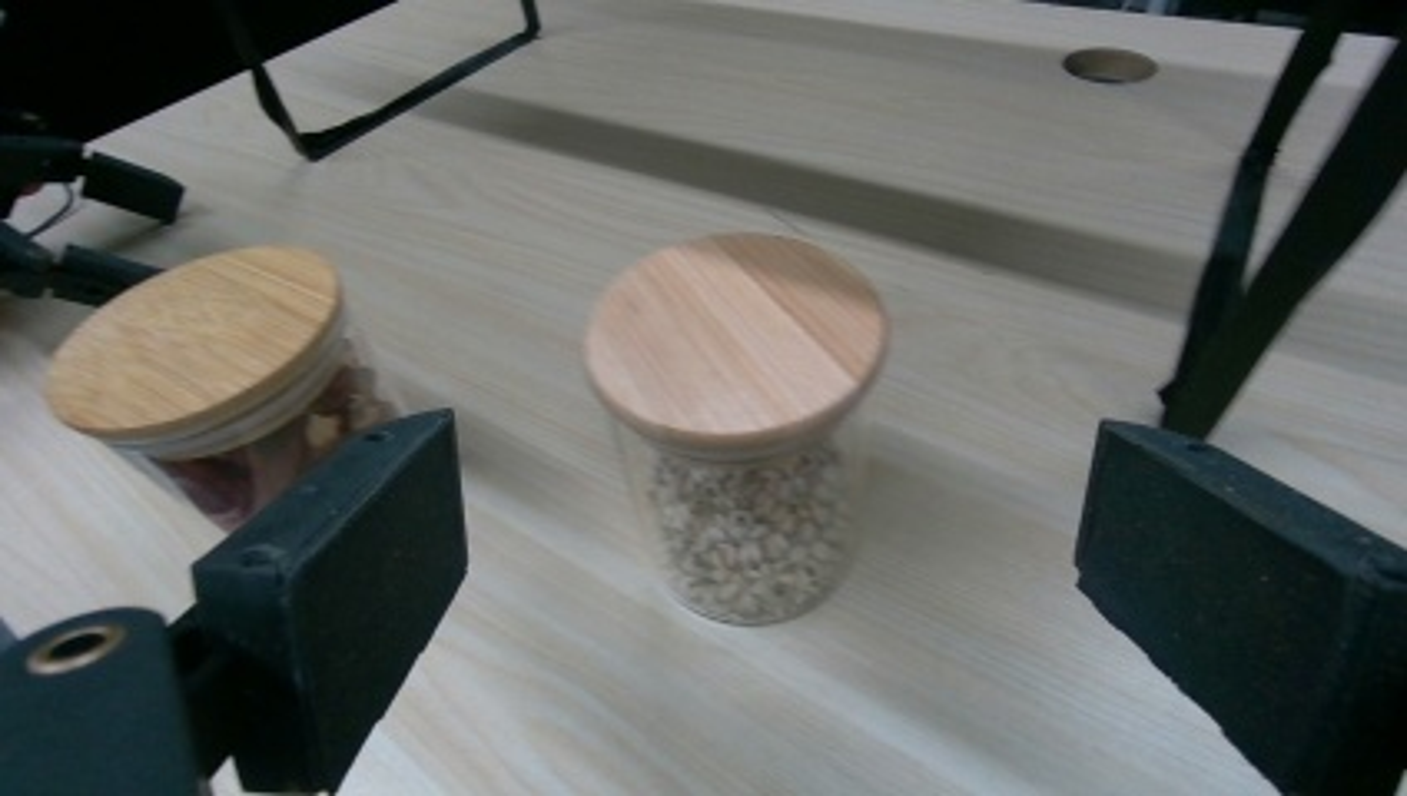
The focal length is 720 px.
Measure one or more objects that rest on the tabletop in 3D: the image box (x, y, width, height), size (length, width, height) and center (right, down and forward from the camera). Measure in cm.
- glass jar with wooden lid: [584, 232, 305, 392]; [6.3, 6.1, 8.7]; [1.1, 1.4, 18.9] cm

